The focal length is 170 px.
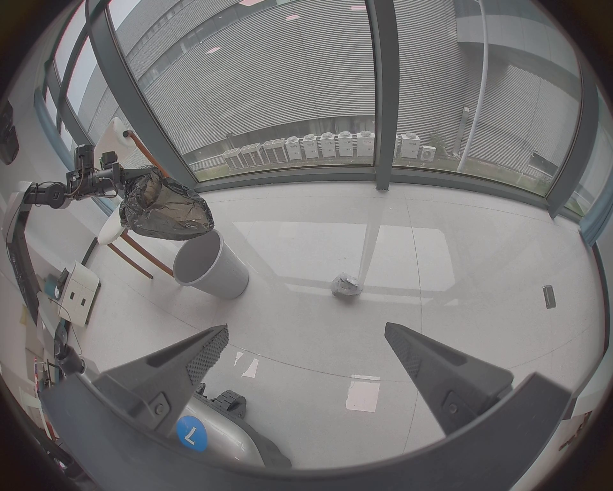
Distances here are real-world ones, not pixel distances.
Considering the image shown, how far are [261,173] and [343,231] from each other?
2.267 ft

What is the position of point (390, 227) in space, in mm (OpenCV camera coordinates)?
(365, -78, 668)

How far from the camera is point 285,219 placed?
819mm

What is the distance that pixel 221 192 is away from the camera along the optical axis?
112.6cm

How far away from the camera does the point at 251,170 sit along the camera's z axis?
41.81 inches

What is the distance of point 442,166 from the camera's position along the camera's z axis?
2.385 feet

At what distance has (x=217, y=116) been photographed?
0.773 metres

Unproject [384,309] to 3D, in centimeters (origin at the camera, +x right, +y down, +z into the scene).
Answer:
(26.2, 21.1, 49.9)

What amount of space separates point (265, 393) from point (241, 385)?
9.1cm

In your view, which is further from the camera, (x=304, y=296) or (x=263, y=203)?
(x=263, y=203)

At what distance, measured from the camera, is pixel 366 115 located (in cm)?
66.2

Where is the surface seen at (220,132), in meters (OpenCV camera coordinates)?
(-0.537, -0.713, 0.854)

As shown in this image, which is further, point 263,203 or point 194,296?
point 263,203

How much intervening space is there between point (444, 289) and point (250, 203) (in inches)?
41.14

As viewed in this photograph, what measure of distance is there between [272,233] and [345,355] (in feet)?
1.941

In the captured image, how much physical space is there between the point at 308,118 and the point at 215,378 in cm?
122.0

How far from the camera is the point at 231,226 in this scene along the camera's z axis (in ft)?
2.881

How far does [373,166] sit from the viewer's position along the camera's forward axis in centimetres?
85.7

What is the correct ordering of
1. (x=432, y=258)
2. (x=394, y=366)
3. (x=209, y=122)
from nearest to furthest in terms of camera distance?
(x=394, y=366)
(x=432, y=258)
(x=209, y=122)

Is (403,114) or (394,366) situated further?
(403,114)

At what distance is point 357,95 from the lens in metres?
0.589

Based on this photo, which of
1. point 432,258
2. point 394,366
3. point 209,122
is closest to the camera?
point 394,366

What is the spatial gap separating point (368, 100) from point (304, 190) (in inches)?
22.55
